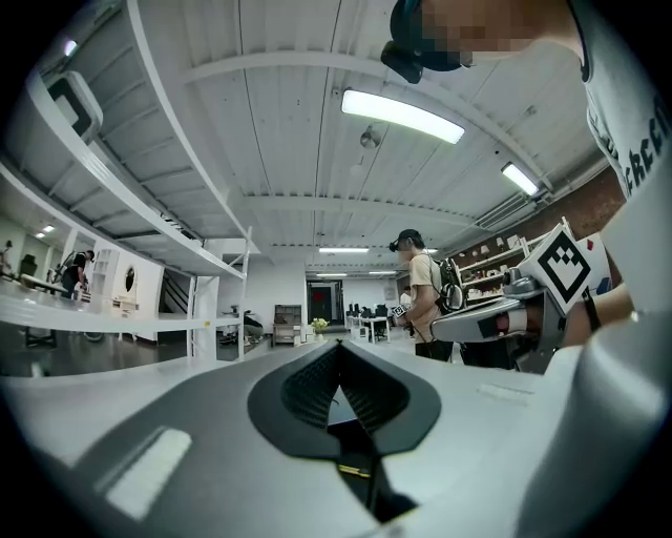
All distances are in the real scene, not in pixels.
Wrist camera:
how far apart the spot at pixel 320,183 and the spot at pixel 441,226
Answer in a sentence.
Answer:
Going straight from the spot at pixel 320,183 to the spot at pixel 441,226 covers 3.08 meters.
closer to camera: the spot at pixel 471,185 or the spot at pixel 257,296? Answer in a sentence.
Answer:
Of the spot at pixel 471,185 and the spot at pixel 257,296, the one in front from the camera's view is the spot at pixel 471,185.
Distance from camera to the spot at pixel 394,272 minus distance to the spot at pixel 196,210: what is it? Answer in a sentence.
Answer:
Subtracting the depth of the spot at pixel 196,210 from that of the spot at pixel 394,272 gives 3.99 meters.
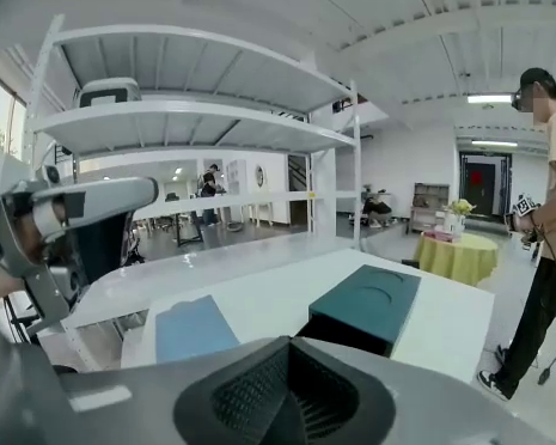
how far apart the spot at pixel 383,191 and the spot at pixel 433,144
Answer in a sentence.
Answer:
Going straight from the spot at pixel 383,191 to the spot at pixel 433,144 covers 1.69 meters.
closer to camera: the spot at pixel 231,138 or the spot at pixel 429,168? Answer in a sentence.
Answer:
Of the spot at pixel 231,138 and the spot at pixel 429,168, the one in front from the camera's view is the spot at pixel 231,138.
